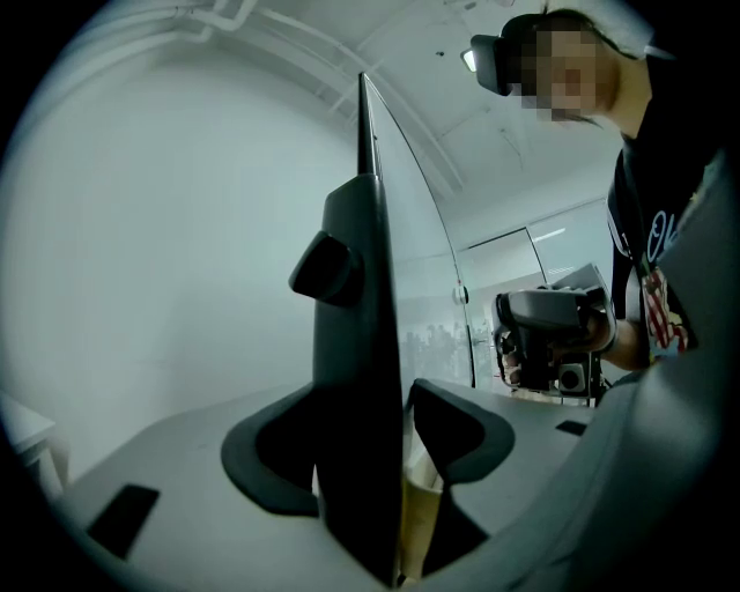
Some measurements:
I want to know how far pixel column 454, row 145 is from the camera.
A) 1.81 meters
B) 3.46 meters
A
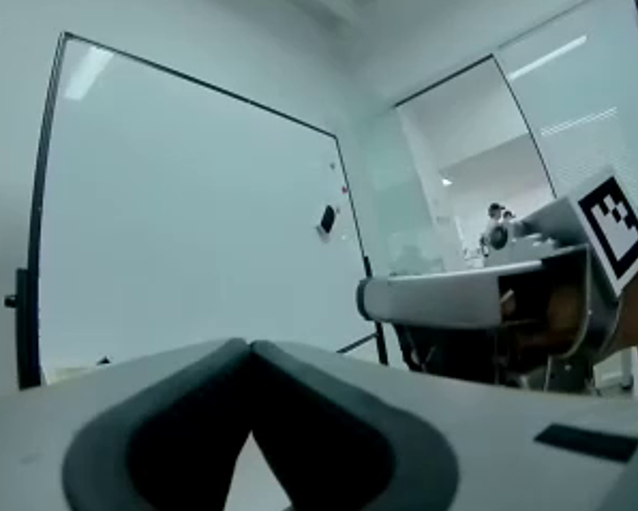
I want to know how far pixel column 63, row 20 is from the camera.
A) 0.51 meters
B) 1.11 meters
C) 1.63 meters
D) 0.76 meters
D
